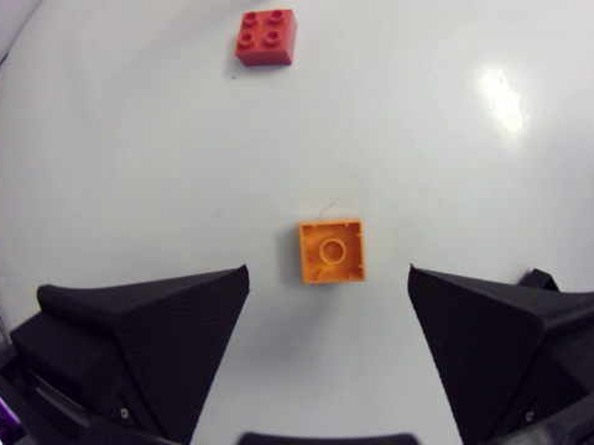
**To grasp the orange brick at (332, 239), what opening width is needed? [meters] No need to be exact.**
Roughly 0.03 meters.

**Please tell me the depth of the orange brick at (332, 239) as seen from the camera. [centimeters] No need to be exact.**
It's about 14 centimeters away.

